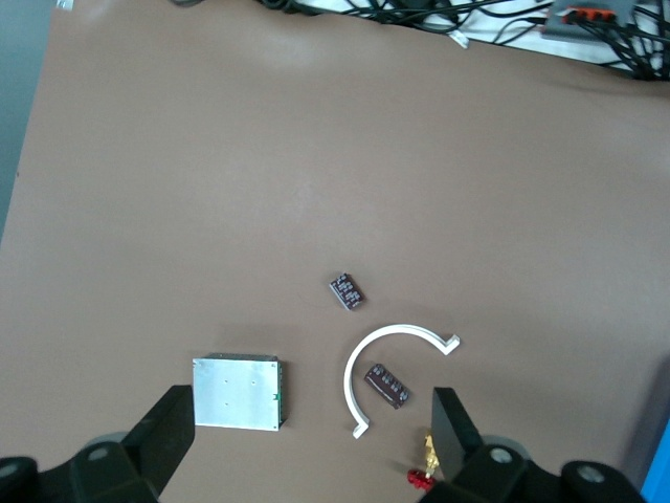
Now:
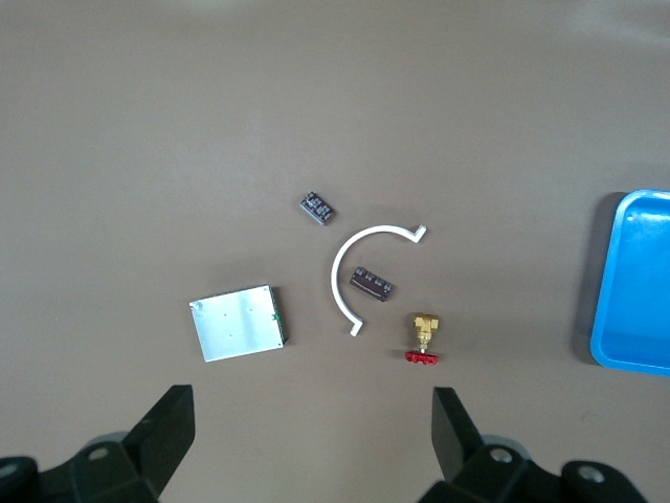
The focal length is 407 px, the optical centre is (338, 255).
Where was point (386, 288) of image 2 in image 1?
[402, 396]
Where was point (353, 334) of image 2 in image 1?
[355, 436]
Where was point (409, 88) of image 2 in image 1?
[472, 187]
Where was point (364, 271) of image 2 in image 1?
[383, 371]
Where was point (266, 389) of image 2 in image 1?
[251, 467]
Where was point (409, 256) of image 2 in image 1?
[435, 365]
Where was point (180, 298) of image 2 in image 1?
[185, 348]
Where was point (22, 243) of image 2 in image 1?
[50, 255]
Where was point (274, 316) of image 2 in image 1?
[276, 396]
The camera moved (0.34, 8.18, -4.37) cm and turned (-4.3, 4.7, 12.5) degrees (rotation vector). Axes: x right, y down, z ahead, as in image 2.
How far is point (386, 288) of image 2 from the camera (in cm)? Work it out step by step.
Match in image 1: (402, 396)
Lens distortion: small
With the camera's turn undone = (402, 396) rotated by (4.3, -4.7, -12.5) degrees = (392, 348)
Parallax in y = 348 - 288 = 60 px
Pixels from centre = 348 - 255 = 93 px
Depth = (focal length * move down - pixels from centre * move ahead) / parallax = (407 * 8.18 - 93 * (-4.37)) / 60 = (3329.26 - (-406.41)) / 60 = 3735.67 / 60 = 62.3 cm
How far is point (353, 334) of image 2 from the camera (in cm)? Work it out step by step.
Match in image 1: (355, 436)
Lens distortion: small
With the camera's turn undone = (355, 436) rotated by (4.3, -4.7, -12.5) degrees = (356, 396)
Parallax in y = 396 - 334 = 62 px
Pixels from centre = 396 - 255 = 141 px
Depth = (focal length * move down - pixels from centre * move ahead) / parallax = (407 * 8.18 - 141 * (-4.37)) / 62 = (3329.26 - (-616.17)) / 62 = 3945.43 / 62 = 63.6 cm
